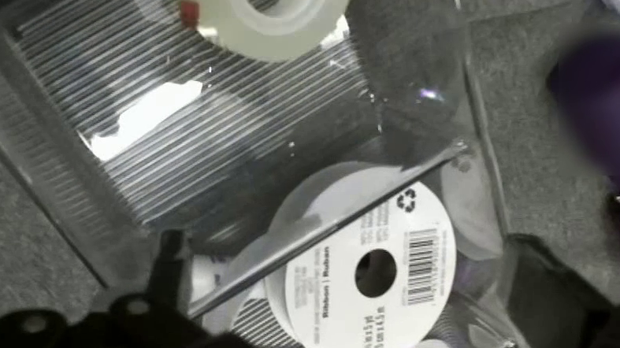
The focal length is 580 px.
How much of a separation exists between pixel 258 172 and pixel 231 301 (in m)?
0.056

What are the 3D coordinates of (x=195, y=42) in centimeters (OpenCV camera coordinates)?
(-4.0, -4.6, 19.9)

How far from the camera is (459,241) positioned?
0.279 metres

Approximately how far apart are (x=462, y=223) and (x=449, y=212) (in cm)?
1.3

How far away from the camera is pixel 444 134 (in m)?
0.262

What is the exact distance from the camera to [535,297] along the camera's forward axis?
149mm

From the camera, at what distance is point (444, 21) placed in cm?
24.1

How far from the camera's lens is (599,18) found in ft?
0.906

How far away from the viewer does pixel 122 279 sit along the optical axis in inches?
8.85

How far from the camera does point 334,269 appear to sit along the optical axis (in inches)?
9.68

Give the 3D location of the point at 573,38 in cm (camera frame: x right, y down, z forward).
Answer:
(11.7, -6.0, 27.6)

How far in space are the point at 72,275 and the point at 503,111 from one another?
202 millimetres

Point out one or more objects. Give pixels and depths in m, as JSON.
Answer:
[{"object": "white ribbon spool", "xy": [406, 317], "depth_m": 0.268}]

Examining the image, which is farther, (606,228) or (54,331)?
(606,228)

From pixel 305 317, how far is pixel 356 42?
11.6 cm

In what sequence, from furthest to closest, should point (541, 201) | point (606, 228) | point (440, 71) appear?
point (606, 228)
point (541, 201)
point (440, 71)

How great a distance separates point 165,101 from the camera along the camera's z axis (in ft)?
0.666

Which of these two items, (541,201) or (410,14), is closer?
(410,14)
